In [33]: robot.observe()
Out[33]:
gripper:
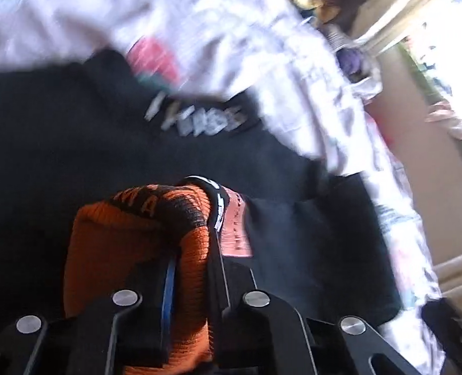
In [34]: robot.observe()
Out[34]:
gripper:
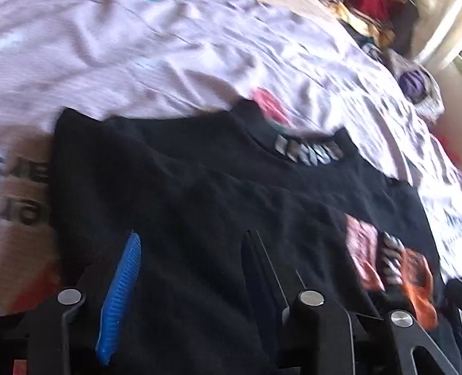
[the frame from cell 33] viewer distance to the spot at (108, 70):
0.184 m.
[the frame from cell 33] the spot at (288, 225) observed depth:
0.245 m.
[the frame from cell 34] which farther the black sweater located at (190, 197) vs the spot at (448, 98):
The spot at (448, 98).
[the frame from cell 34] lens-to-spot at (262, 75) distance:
0.368 m.
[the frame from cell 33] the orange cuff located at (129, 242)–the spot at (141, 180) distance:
0.061 m.
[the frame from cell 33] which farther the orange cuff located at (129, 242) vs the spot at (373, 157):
The spot at (373, 157).
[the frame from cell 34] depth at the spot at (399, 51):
1.561 m.
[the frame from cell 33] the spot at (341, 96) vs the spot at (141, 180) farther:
The spot at (341, 96).
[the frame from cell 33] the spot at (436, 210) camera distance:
1.419 m.
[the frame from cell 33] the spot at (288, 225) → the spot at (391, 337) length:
0.216 m.
